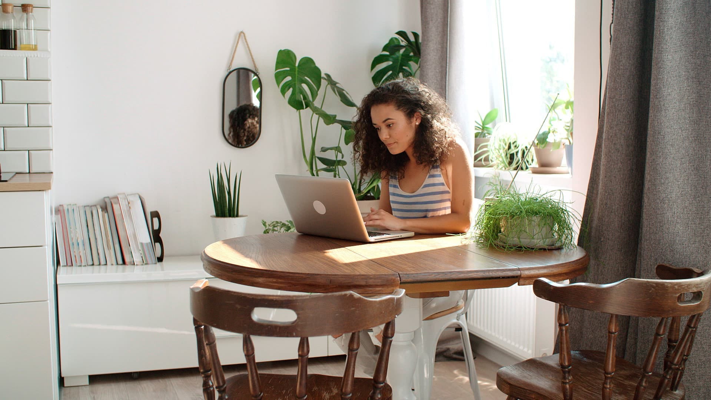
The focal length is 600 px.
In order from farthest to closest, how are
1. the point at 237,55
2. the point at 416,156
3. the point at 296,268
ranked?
1. the point at 237,55
2. the point at 416,156
3. the point at 296,268

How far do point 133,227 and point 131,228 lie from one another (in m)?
0.01

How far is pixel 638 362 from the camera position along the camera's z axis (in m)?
1.79

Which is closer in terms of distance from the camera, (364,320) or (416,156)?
(364,320)

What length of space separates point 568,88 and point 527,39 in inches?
21.9

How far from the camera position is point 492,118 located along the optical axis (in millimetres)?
3264

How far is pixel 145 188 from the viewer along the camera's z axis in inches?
127

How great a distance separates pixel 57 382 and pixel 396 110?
5.86 feet

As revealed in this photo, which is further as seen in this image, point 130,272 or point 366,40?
point 366,40

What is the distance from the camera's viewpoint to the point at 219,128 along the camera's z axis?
10.9 feet

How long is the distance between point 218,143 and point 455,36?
1388mm

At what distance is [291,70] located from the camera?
126 inches

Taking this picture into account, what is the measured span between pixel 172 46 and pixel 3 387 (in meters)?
1.81

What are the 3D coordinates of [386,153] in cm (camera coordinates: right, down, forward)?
(12, -19, 241)

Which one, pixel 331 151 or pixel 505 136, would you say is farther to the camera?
pixel 331 151

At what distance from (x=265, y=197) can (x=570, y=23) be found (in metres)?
1.83

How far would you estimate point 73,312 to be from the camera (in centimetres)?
274

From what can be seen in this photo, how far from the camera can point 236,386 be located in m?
1.50

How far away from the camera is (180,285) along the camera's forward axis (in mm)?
2873

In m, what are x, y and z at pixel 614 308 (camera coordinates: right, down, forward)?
(0.55, 0.23, 1.29)

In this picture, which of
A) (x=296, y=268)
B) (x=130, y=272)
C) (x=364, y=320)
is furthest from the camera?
(x=130, y=272)

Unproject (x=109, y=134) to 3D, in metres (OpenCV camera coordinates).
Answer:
(-1.28, -0.34, 3.13)

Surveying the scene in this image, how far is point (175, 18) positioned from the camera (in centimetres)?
321
